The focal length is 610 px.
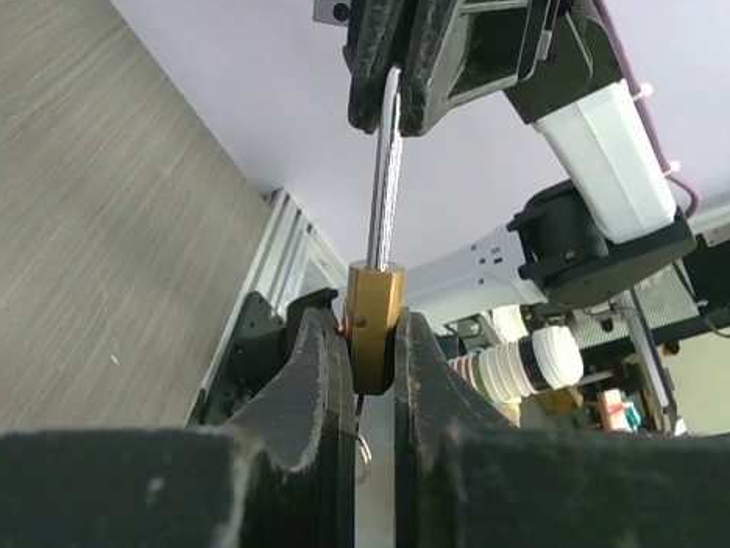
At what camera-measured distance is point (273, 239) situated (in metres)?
0.84

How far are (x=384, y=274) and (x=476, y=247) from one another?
0.42 metres

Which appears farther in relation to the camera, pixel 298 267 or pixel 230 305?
pixel 298 267

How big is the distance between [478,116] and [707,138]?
0.30m

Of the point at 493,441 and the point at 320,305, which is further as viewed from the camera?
the point at 320,305

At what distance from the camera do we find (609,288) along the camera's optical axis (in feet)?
1.63

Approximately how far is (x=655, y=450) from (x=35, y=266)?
21.54 inches

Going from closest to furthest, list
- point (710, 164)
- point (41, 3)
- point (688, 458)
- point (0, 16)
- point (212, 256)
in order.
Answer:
point (688, 458) < point (0, 16) < point (41, 3) < point (212, 256) < point (710, 164)

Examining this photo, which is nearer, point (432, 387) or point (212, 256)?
point (432, 387)

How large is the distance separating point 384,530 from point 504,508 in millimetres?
875

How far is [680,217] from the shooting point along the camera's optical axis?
450 millimetres

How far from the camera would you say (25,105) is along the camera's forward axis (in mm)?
543

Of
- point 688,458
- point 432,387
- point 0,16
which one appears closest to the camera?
point 688,458

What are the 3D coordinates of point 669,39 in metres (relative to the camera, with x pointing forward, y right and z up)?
(0.694, 0.360, 0.276)

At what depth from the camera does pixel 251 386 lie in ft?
2.16

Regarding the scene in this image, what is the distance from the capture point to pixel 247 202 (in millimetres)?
814

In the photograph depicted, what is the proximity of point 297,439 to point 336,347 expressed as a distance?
40 mm

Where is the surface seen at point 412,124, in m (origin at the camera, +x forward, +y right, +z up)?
(0.132, 0.010, 0.033)

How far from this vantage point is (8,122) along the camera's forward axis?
0.52m

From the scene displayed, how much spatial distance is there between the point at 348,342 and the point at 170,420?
0.50 meters

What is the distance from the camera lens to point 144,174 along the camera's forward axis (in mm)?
654

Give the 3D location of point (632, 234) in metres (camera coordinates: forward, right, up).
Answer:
(0.447, 0.199, 0.029)

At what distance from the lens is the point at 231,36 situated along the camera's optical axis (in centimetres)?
75.5
